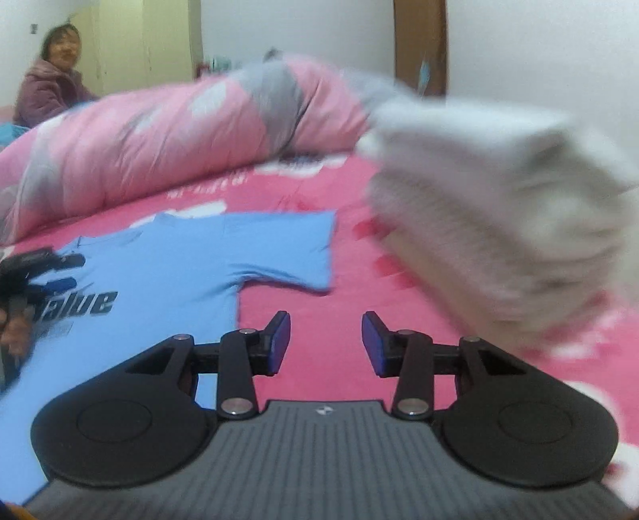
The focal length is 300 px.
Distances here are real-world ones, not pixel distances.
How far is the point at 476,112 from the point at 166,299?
1.104ft

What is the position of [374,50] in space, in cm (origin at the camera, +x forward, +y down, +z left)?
(211.8, -181.8, -47.9)

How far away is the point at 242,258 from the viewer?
14.11 inches

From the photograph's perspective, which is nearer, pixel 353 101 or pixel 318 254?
pixel 318 254

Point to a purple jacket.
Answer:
[47, 92]

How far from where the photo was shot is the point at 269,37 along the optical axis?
1.93m

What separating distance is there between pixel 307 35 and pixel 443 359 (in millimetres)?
2663

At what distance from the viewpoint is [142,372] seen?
65 mm

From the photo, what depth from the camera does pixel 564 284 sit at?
18.7cm

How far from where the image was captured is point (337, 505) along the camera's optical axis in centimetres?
3.3

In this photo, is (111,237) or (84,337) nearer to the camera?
(84,337)

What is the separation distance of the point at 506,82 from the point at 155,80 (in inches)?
85.82

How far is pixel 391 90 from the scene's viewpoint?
0.74 metres

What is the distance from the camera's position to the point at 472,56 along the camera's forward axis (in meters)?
1.22

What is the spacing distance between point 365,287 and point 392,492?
0.942 ft

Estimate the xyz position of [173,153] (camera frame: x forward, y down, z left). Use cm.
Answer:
(55.4, -22.4, 31.2)

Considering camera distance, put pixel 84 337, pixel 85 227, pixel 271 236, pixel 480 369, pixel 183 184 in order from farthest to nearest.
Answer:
1. pixel 183 184
2. pixel 85 227
3. pixel 271 236
4. pixel 84 337
5. pixel 480 369

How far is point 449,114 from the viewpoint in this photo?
7.13 inches
